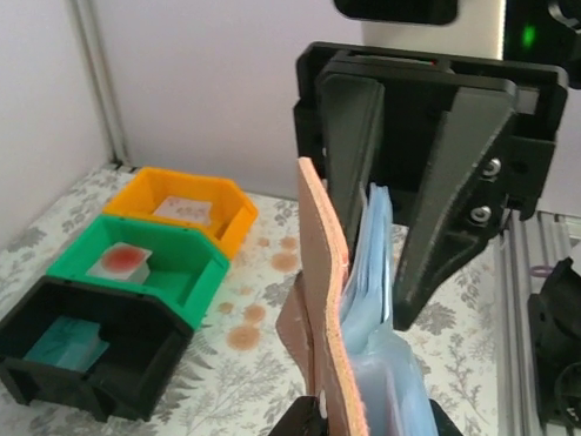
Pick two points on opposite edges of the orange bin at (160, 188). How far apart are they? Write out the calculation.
Actual size: about 18.4 cm
Opposite edges: (130, 182), (250, 227)
Size in the image = sqrt((250 - 130)^2 + (227 - 182)^2) = 128 px
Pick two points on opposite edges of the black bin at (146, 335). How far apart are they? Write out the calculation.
Actual size: about 12.9 cm
Opposite edges: (67, 405), (93, 285)
Size in the image = sqrt((93 - 67)^2 + (405 - 285)^2) = 123 px
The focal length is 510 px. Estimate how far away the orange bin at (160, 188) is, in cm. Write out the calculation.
Distance from the camera = focal length * actual size / size in the image = 510 * 18.4 / 128 = 73.3 cm
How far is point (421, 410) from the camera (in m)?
0.073
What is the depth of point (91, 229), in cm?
65.6
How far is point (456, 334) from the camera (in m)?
0.668
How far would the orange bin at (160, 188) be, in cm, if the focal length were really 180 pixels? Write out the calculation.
Distance from the camera = focal length * actual size / size in the image = 180 * 18.4 / 128 = 25.9 cm
